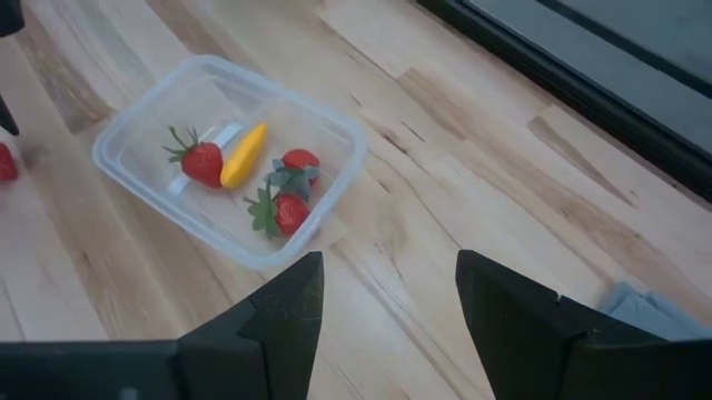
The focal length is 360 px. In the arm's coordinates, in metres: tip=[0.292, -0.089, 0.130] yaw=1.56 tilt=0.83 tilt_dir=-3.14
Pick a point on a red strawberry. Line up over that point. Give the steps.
Red strawberry: pixel (8, 170)
Spot straight below the gripper: (376, 329)
Gap right in the picture ≈ -0.304 m
Gap up in the picture ≈ 0.125 m
Picture right, in the arm's axes = (cos(yaw), sin(yaw)) = (cos(1.56), sin(1.56)) = (0.011, 1.000)
Picture up, in the arm's axes = (-sin(yaw), cos(yaw)) = (-1.000, 0.011)
Move = gap right * picture right + gap up * picture up = -0.304 * (0.011, 1.000) + 0.125 * (-1.000, 0.011) = (-0.128, -0.303) m
New position = tip + move = (0.292, -0.089) + (-0.128, -0.303) = (0.164, -0.392) m
Length of the move = sqrt((-0.128)^2 + (-0.303)^2) = 0.329 m
Lined up before the move (within 0.02 m)? 0.329 >= 0.02, so no
